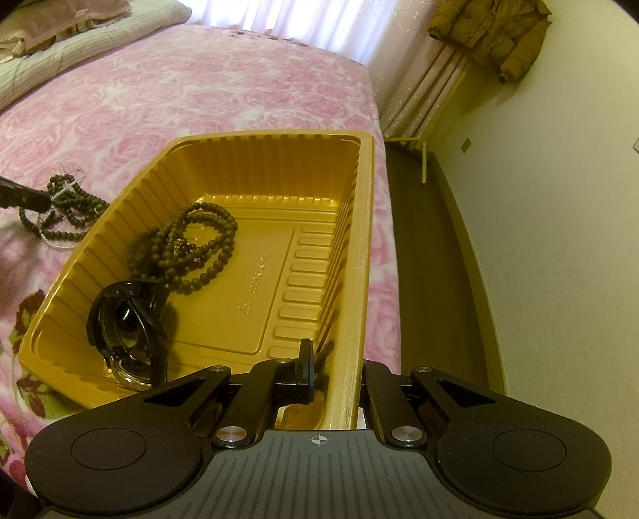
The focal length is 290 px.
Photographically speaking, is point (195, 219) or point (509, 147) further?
point (509, 147)

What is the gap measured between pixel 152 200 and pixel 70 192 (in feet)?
0.402

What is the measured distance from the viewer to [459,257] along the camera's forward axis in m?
1.438

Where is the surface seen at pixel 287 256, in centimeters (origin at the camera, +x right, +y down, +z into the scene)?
(-2.5, -1.5, 23.8)

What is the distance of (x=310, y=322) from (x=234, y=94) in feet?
1.745

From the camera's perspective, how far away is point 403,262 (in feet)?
4.209

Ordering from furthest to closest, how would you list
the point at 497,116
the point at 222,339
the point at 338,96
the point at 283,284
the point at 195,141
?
the point at 497,116, the point at 338,96, the point at 195,141, the point at 283,284, the point at 222,339

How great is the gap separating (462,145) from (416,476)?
6.704 ft

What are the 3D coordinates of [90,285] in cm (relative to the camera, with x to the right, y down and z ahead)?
(-16.8, 0.7, 17.2)

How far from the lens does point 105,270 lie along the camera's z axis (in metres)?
0.188

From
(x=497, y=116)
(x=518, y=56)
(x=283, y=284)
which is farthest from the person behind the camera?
(x=497, y=116)

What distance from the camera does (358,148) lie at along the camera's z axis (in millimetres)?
244

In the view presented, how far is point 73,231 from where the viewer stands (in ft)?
0.734

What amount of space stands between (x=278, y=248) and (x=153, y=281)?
10.4cm

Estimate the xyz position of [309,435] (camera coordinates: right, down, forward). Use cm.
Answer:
(-0.2, 3.4, 5.7)

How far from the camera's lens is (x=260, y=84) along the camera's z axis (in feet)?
1.923

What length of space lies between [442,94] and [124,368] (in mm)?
2007

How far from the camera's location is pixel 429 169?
73.24 inches

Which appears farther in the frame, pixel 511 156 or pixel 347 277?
pixel 511 156

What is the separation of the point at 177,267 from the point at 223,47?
3.046 ft

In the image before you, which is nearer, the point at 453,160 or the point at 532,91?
the point at 532,91

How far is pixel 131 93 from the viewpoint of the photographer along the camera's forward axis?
41.6 cm

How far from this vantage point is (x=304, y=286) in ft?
0.715
